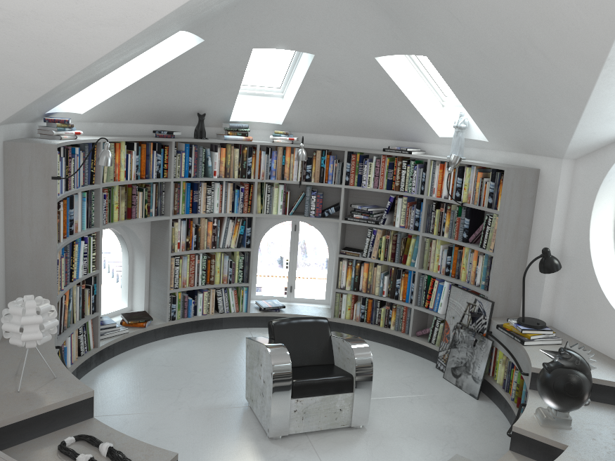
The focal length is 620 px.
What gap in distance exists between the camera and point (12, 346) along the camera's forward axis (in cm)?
422

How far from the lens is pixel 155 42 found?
173 inches

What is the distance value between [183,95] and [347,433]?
3391 mm

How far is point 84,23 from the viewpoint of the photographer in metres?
2.84

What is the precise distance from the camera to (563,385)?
12.8 ft

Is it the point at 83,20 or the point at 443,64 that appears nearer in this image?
the point at 83,20

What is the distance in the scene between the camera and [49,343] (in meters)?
4.32

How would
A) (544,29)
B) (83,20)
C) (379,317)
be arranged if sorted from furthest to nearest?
(379,317), (544,29), (83,20)

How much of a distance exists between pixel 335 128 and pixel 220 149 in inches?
50.4

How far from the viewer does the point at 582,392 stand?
391 cm

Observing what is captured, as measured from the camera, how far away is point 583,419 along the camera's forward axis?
417 cm

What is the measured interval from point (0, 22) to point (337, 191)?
179 inches

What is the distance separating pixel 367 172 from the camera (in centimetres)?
657

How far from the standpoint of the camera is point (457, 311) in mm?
5963

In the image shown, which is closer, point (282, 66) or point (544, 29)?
point (544, 29)

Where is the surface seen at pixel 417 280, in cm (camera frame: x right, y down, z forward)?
(113, 51, 642)

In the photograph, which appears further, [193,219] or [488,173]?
[193,219]

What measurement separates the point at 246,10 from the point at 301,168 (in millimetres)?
2000

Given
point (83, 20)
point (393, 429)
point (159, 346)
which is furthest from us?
point (159, 346)

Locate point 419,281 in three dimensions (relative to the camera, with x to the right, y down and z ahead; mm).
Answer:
(1154, 526, 6411)

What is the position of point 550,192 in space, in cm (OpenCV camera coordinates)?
(209, -33, 538)

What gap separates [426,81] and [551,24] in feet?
8.39

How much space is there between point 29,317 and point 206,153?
10.4ft
